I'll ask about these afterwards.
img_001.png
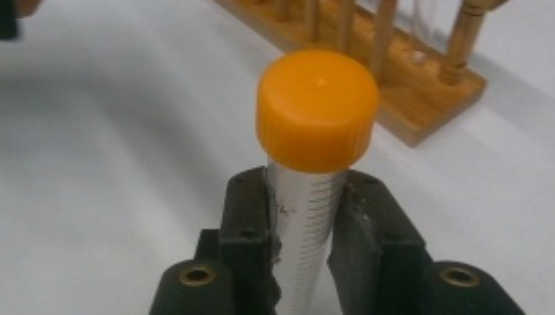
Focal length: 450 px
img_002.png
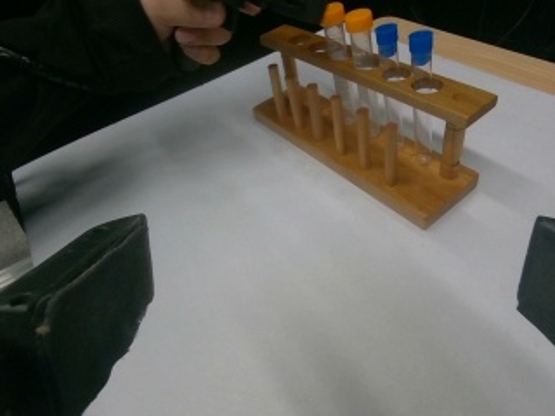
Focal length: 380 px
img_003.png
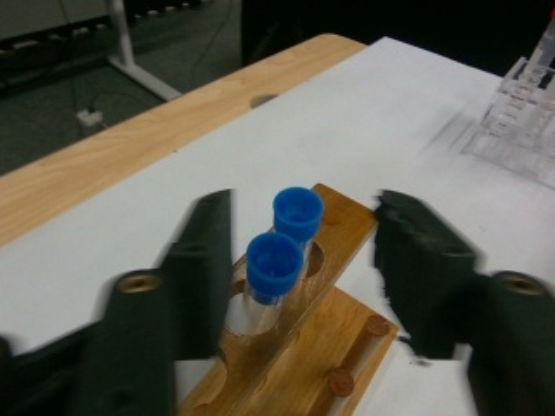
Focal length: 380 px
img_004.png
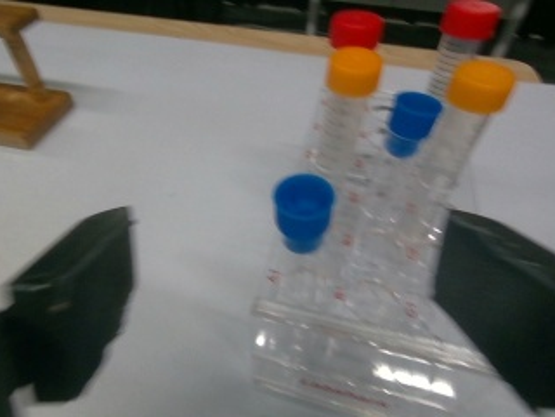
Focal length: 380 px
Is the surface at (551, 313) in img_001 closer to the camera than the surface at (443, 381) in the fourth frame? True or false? false
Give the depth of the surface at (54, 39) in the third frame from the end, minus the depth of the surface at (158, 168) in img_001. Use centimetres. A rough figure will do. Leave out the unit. 4
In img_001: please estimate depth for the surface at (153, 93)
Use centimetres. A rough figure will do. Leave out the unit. 31
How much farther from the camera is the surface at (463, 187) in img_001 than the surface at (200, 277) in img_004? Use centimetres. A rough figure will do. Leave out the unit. 3
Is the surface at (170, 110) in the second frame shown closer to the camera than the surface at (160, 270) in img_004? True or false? false
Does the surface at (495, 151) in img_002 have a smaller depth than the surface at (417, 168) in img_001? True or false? false
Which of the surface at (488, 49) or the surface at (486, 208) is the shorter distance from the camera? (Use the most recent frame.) surface at (486, 208)
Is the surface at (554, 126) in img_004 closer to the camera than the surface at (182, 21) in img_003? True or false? true
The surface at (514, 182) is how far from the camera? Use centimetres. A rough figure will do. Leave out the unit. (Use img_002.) 30
